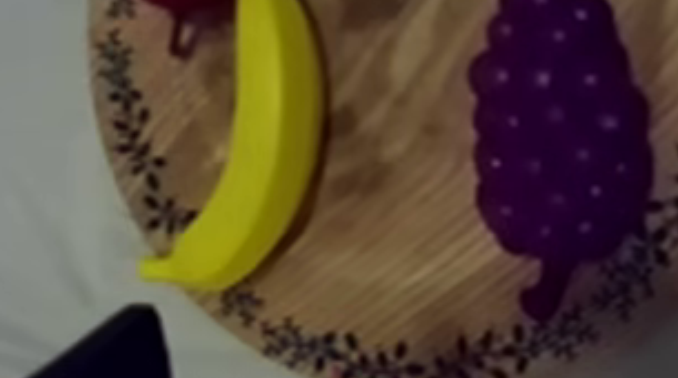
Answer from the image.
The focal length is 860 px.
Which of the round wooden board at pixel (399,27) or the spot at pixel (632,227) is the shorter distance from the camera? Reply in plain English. The spot at pixel (632,227) sits closer.
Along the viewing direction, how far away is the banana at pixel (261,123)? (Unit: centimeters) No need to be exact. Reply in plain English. Looks like 36 centimetres.
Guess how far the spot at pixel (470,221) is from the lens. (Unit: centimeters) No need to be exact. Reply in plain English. 36 centimetres.
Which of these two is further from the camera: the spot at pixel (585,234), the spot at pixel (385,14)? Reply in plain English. Farther: the spot at pixel (385,14)
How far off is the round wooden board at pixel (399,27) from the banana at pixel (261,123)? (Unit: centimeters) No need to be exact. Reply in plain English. Roughly 7 centimetres in a straight line.
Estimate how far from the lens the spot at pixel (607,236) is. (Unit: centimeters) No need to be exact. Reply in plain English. That's 30 centimetres.
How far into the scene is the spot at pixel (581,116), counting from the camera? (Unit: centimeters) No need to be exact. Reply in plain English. Roughly 29 centimetres.
